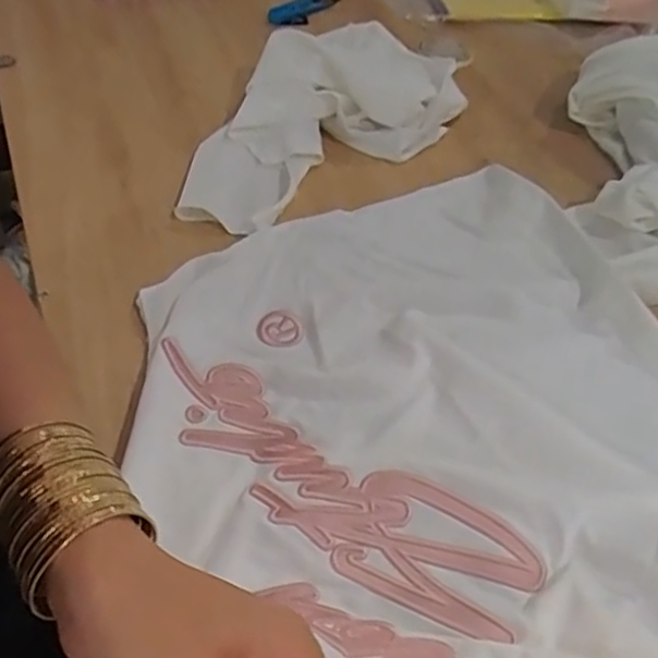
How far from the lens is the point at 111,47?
0.796 meters

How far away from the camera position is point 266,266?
574mm

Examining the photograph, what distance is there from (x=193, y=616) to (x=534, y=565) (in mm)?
265

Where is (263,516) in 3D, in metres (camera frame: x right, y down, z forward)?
(-0.041, 0.116, 0.425)

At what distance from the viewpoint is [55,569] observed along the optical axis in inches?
9.82

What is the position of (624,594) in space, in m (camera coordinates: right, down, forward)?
(0.180, 0.161, 0.420)

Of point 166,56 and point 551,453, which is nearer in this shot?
point 551,453

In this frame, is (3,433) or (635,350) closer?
(3,433)

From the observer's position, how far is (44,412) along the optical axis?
0.306m

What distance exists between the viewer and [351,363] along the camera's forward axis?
523 mm

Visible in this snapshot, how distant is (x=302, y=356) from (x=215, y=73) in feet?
1.346

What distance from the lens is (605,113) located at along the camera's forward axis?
0.713m

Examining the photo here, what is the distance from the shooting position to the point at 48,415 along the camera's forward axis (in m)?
0.306

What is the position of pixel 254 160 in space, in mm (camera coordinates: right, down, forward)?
(-72, -162, 664)

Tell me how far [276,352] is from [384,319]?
90mm

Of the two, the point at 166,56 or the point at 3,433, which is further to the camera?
the point at 166,56

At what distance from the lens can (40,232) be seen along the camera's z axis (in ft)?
1.904

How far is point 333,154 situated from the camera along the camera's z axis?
69.2cm

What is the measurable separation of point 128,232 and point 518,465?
14.58 inches

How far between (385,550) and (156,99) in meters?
0.543

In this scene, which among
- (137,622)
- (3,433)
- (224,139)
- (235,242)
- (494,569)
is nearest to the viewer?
(137,622)

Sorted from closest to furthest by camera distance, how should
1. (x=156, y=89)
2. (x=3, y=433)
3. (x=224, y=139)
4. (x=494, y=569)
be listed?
(x=3, y=433) → (x=494, y=569) → (x=224, y=139) → (x=156, y=89)

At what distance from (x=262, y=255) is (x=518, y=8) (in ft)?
2.151
